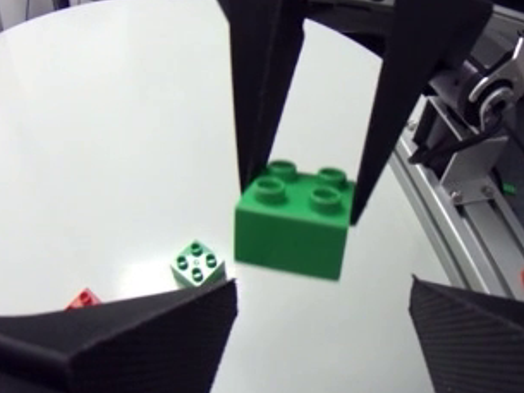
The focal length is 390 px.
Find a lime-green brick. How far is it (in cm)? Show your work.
Pixel: (294, 205)
Endpoints: (236, 209), (348, 226)
Apparent span = √((348 - 236)² + (226 - 209)²) = 113 px
True span ≈ 3.2 cm
Distance from the camera = focal length × true span / apparent span = 390 × 3.2 / 113 = 11.0 cm
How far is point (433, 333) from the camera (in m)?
0.105
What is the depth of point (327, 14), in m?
0.157
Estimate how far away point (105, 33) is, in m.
0.552
